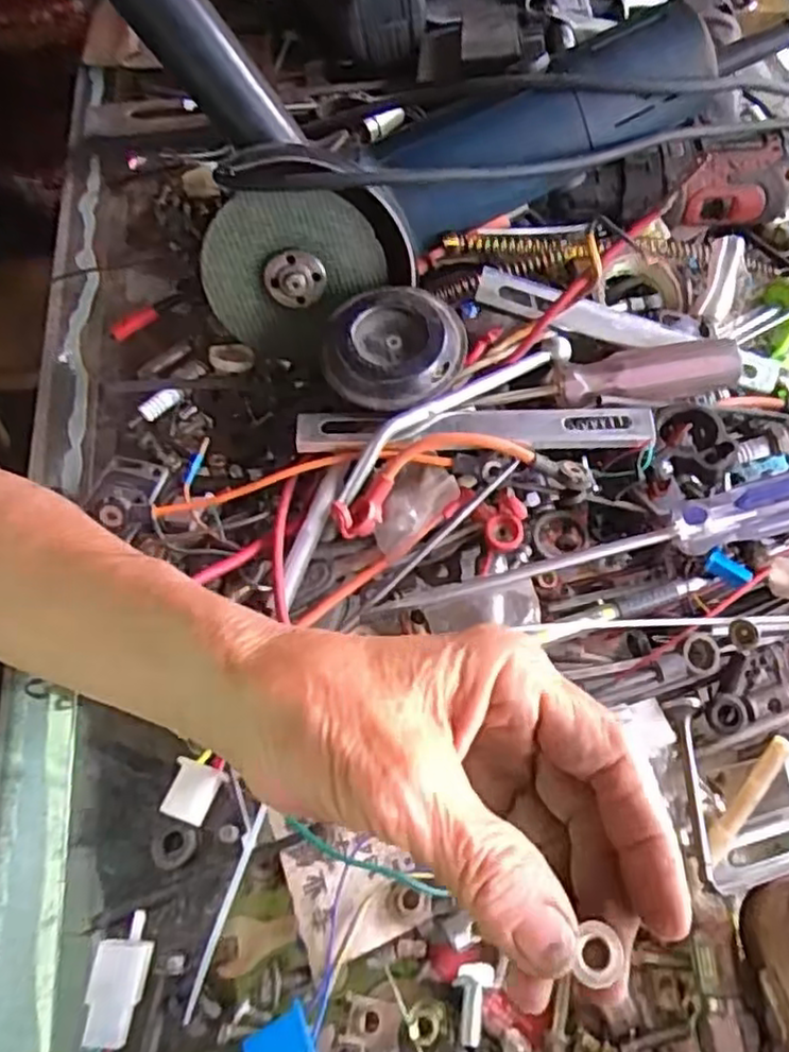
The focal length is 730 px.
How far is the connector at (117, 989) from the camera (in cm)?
25.5
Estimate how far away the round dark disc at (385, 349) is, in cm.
34.7
